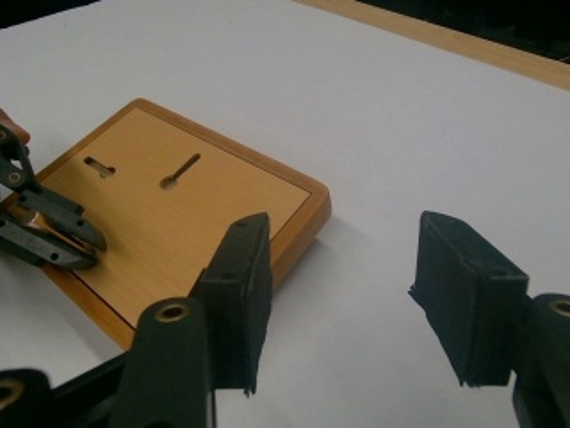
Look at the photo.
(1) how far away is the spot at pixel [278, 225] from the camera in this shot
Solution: 19.7 centimetres.
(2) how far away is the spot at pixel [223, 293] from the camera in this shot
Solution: 7.1 centimetres.
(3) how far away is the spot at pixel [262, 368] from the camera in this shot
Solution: 18.3 centimetres.
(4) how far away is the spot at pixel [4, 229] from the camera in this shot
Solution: 18.2 centimetres.
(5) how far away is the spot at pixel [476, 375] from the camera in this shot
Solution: 7.3 centimetres.
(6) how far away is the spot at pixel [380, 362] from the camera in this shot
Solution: 17.9 centimetres.
